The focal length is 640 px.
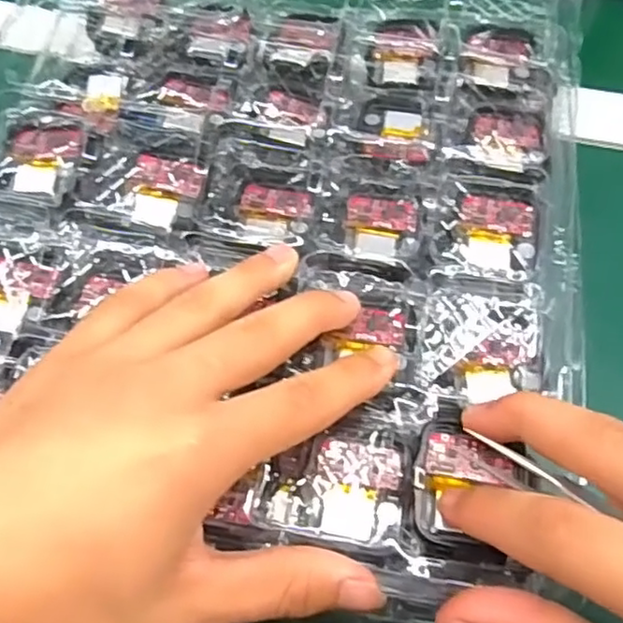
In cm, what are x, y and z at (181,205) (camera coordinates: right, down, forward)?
(-5.6, -4.5, 27.6)

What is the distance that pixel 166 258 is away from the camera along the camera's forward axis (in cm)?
26.7

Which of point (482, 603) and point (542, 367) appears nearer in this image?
point (482, 603)

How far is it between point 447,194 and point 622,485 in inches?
5.54

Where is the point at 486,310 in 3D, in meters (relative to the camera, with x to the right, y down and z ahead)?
(0.068, -0.001, 0.250)

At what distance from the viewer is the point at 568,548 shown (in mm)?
167

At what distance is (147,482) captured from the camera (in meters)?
0.17

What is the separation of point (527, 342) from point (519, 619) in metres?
0.10

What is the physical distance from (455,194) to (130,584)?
19.4 centimetres

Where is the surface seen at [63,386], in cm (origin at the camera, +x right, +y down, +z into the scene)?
(-7.6, 2.3, 19.7)

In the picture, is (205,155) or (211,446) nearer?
(211,446)

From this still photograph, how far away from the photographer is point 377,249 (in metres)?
0.27

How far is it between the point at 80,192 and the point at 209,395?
12.8cm

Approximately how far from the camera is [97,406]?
0.19 meters

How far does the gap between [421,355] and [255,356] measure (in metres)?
0.07

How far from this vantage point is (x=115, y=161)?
0.28m

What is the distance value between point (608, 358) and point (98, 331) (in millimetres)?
280

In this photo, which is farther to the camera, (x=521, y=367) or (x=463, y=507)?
(x=521, y=367)

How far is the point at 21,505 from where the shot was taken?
0.555 feet

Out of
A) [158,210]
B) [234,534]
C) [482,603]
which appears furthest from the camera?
[158,210]

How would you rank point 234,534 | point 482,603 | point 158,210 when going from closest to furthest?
point 482,603, point 234,534, point 158,210

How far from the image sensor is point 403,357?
0.24 m

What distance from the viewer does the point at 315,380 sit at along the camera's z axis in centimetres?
21.2
